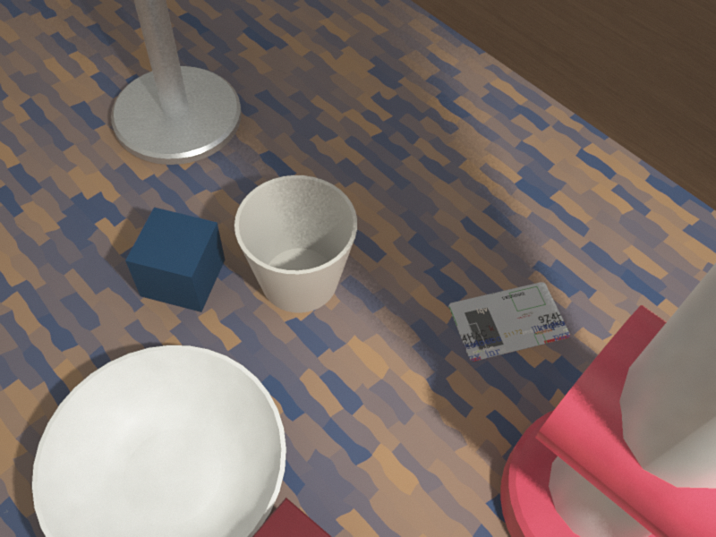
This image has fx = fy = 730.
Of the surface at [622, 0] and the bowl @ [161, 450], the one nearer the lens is the bowl @ [161, 450].
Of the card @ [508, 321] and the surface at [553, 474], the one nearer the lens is the surface at [553, 474].
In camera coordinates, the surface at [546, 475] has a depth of 19.2 inches.
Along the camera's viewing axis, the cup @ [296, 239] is 24.0 inches out.
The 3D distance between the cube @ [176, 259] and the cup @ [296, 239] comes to 4.2 inches.
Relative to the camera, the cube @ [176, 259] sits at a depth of 21.6 inches.
